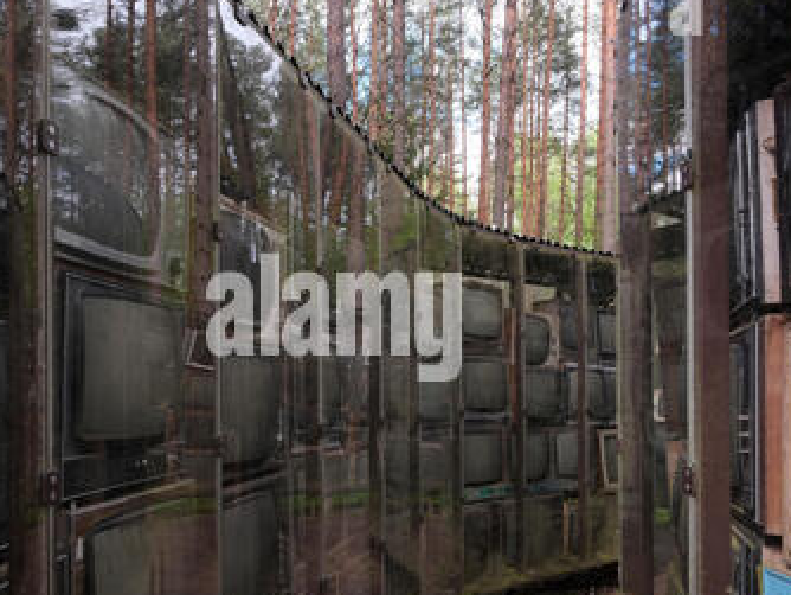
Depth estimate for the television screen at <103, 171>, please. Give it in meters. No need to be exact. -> 1.62 m
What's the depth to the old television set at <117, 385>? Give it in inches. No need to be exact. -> 64 in
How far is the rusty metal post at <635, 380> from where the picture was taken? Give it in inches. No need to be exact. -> 86 in
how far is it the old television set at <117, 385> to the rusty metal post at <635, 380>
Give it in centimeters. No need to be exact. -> 148 cm
